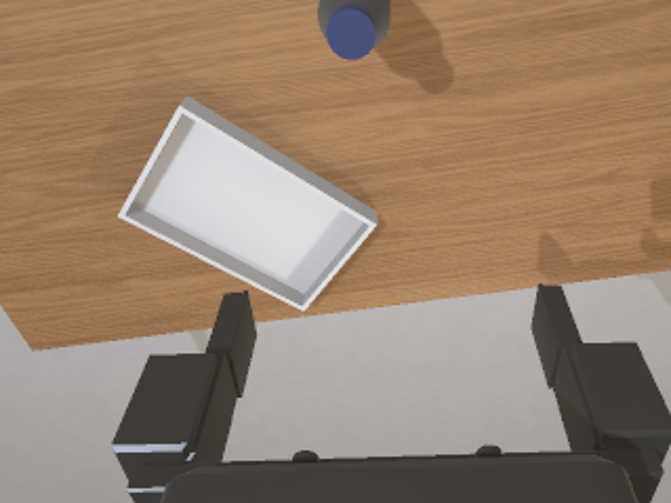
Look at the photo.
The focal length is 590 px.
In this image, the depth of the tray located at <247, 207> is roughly 60.5cm.
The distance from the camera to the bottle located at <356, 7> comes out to 35.7cm.
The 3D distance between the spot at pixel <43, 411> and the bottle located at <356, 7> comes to 222.9cm.
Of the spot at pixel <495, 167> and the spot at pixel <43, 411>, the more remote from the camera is the spot at pixel <43, 411>.
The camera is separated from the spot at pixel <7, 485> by 247.9cm.
